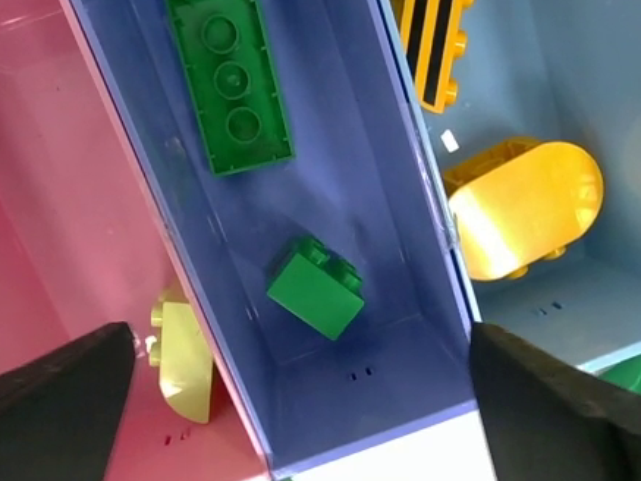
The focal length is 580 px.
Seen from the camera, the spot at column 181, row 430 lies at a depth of 216 millimeters.
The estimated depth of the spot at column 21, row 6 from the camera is 191 millimeters.
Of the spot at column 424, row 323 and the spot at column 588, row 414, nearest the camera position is the spot at column 588, row 414.
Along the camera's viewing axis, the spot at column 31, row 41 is 209 millimeters out.
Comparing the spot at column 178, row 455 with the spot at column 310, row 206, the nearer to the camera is the spot at column 178, row 455.
